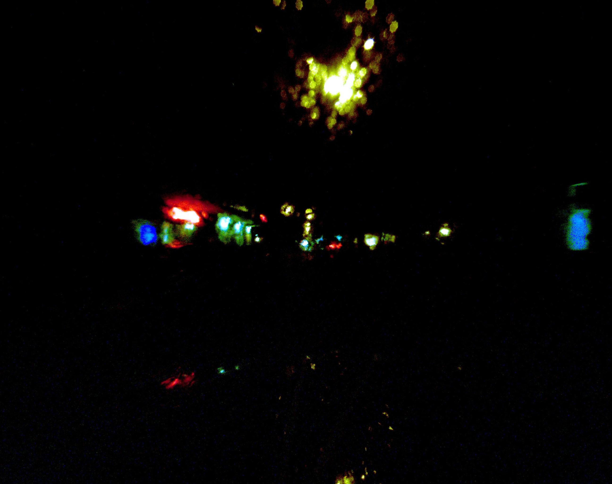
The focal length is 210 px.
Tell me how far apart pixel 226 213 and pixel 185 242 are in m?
3.28

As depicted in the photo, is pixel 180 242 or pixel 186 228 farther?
pixel 186 228

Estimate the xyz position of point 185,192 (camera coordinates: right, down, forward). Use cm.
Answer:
(-618, -265, 1090)

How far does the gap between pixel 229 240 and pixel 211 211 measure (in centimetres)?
630

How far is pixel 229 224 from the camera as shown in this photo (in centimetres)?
1992

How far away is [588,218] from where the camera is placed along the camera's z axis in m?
6.84

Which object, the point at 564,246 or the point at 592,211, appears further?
the point at 564,246

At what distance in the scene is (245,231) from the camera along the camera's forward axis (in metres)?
25.1

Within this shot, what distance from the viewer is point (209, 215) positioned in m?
15.6

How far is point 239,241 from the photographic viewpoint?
75.4 ft

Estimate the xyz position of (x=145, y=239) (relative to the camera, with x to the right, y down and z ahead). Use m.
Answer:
(-7.43, -0.23, 9.87)

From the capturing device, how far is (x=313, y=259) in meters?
20.4

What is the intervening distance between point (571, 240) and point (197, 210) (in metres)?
17.6

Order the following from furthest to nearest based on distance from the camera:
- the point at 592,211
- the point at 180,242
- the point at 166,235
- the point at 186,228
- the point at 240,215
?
1. the point at 240,215
2. the point at 186,228
3. the point at 180,242
4. the point at 166,235
5. the point at 592,211

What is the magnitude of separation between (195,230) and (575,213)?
1788cm

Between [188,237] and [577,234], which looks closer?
[577,234]

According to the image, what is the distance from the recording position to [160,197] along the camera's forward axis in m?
9.48

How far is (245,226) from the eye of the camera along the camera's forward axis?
24236 millimetres

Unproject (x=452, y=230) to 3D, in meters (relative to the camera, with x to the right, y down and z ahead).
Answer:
(9.04, -0.88, 13.40)

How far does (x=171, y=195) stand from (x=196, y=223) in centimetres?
499

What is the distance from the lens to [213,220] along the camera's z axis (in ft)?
54.5

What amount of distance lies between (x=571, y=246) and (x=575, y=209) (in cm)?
239

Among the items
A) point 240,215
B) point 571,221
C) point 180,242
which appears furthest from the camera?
point 240,215
